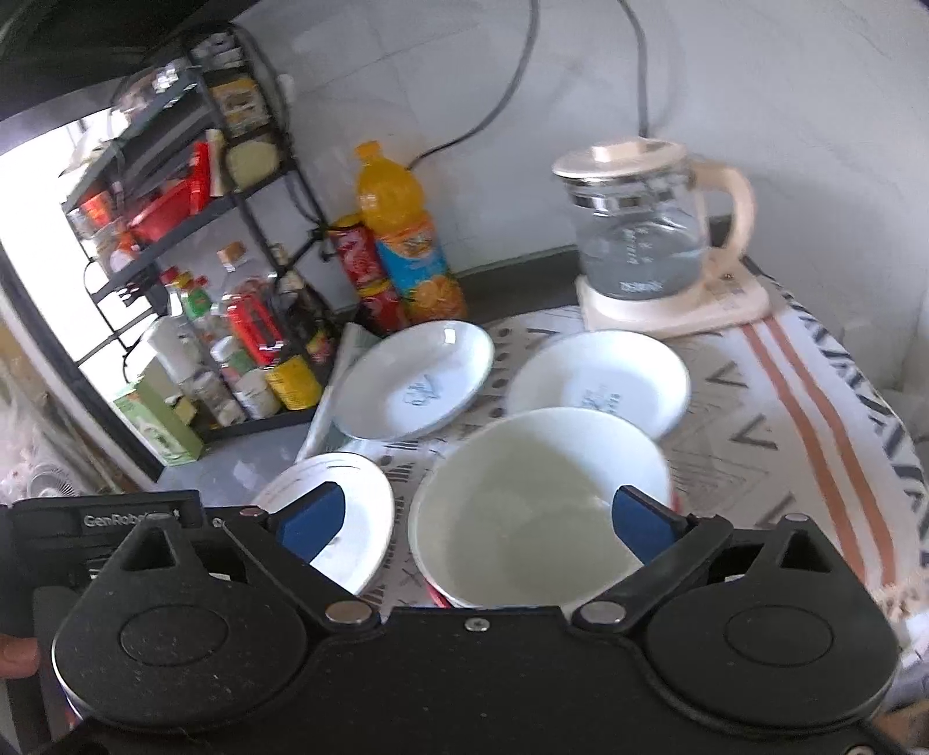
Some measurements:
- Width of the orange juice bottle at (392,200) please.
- The breadth of the orange juice bottle at (392,200) is about 7.8 cm.
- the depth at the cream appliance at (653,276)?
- Along the camera's viewing axis, the cream appliance at (653,276) is 41.2 cm out.
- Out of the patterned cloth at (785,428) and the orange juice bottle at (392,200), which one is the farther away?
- Between the patterned cloth at (785,428) and the orange juice bottle at (392,200), the object deeper in the scene is the orange juice bottle.
